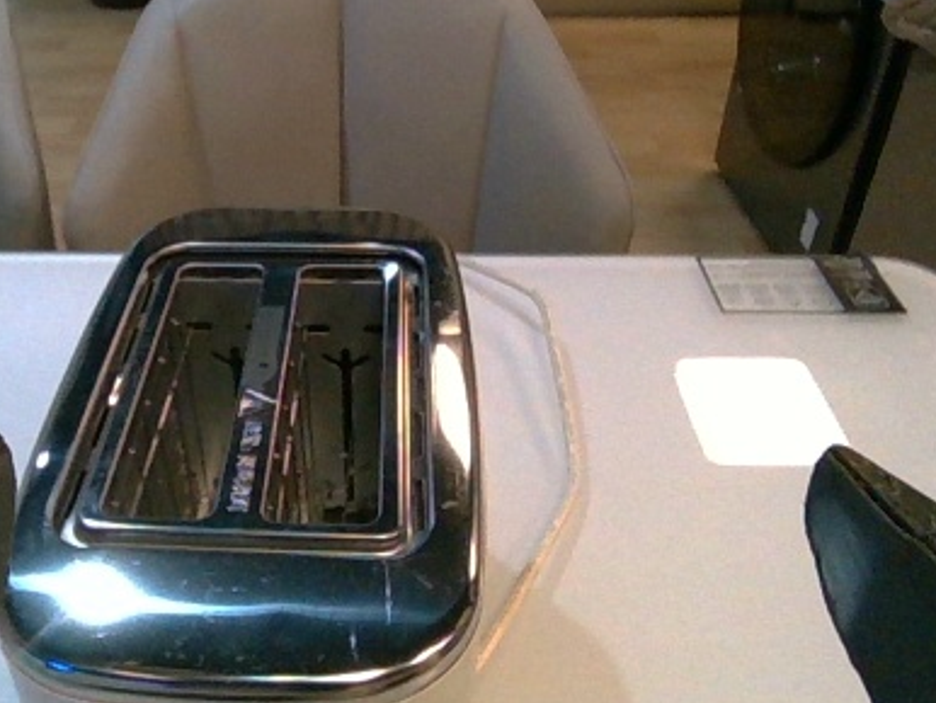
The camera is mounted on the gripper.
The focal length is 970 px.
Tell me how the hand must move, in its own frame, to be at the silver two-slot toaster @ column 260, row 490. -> left: 3.1 centimeters; down: 14.9 centimeters; forward: 15.3 centimeters
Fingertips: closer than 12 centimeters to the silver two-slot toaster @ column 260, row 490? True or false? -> false
